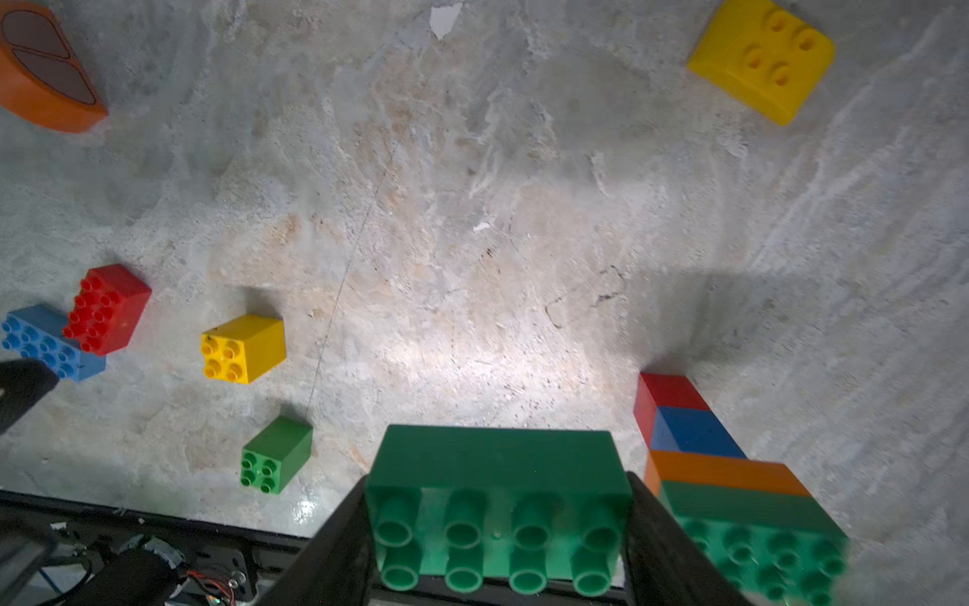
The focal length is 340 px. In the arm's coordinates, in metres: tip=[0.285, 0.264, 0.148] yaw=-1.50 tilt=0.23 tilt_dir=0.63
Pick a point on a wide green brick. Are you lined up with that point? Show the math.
Wide green brick: at (768, 537)
Spot straight below the gripper: (495, 493)
Offset right in the picture ≈ 0.102 m
Offset up in the picture ≈ -0.043 m
Picture right, in the arm's axes = (cos(yaw), sin(yaw)) = (cos(-1.50), sin(-1.50)) = (0.071, -0.997)
Picture up, in the arm's axes = (-sin(yaw), cos(yaw)) = (0.997, 0.071)
Move = offset right * picture right + offset up * picture up = 0.102 * (0.071, -0.997) + (-0.043) * (0.997, 0.071) = (-0.036, -0.105) m
Goal = tip + move = (0.285, 0.264) + (-0.036, -0.105) = (0.249, 0.159) m
Distance to move = sqrt((-0.036)^2 + (-0.105)^2) = 0.111 m
Lined up (within 0.02 m)? 0.111 >= 0.02, so no
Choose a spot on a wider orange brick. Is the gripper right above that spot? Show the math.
Wider orange brick: at (728, 472)
Spot straight below the gripper: (495, 493)
Offset right in the picture ≈ 0.101 m
Offset up in the picture ≈ -0.040 m (measured parallel to the ground, though from here the point appears above the landing spot)
Picture right, in the arm's axes = (cos(yaw), sin(yaw)) = (cos(-1.50), sin(-1.50)) = (0.071, -0.997)
Picture up, in the arm's axes = (-sin(yaw), cos(yaw)) = (0.997, 0.071)
Move = offset right * picture right + offset up * picture up = 0.101 * (0.071, -0.997) + (-0.040) * (0.997, 0.071) = (-0.033, -0.104) m
Goal = tip + move = (0.285, 0.264) + (-0.033, -0.104) = (0.252, 0.160) m
Distance to move = sqrt((-0.033)^2 + (-0.104)^2) = 0.109 m
Lined up (within 0.02 m)? 0.109 >= 0.02, so no
